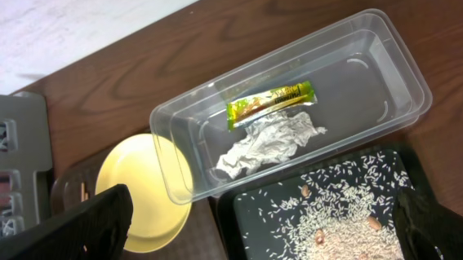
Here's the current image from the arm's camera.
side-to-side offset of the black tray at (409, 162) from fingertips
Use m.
right: 0.197 meters
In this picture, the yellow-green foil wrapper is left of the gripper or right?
left
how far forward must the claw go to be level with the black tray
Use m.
0.217 meters
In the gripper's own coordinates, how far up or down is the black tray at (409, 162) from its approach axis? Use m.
down: 0.133 meters
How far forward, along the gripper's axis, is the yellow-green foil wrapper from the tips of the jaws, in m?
0.294 meters
